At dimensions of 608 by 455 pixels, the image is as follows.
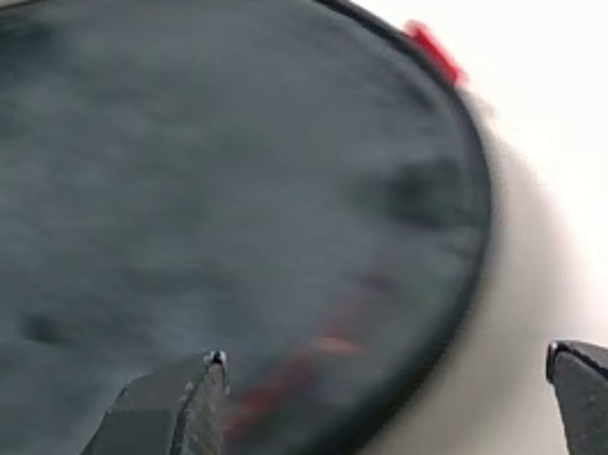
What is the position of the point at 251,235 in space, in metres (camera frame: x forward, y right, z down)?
(0.182, -0.011, 0.002)

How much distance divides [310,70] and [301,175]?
1.34 inches

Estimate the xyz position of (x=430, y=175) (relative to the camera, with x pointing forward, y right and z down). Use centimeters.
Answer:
(19.1, 2.6, -1.1)

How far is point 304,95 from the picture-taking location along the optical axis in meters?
0.209

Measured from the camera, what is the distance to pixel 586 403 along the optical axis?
0.298 feet

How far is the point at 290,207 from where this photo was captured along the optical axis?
0.611 feet

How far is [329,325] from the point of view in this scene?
0.541 ft

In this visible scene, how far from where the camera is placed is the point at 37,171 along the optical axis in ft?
0.655

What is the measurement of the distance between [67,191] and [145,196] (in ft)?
0.057

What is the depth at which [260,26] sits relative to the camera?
0.743 feet

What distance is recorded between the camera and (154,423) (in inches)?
2.98

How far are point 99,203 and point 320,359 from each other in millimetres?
63

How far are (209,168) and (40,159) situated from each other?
0.039 meters

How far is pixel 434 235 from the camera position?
7.05 inches

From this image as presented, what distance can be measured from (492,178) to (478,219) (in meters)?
0.013

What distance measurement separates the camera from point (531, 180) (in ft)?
0.705

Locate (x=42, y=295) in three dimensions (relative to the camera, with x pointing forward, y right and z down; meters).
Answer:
(0.176, -0.051, 0.013)

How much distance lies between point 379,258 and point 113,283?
5.2 cm
